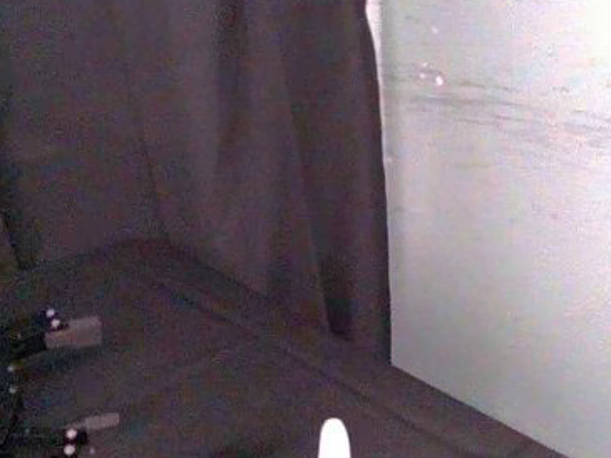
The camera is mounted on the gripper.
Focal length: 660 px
Measured from the camera, the farther of the spot at (20, 298) and the spot at (390, 268) is the spot at (390, 268).
The distance of the spot at (20, 298) from the spot at (436, 415) is about 50.1cm.
The camera is separated from the spot at (529, 211) by 76.9cm.
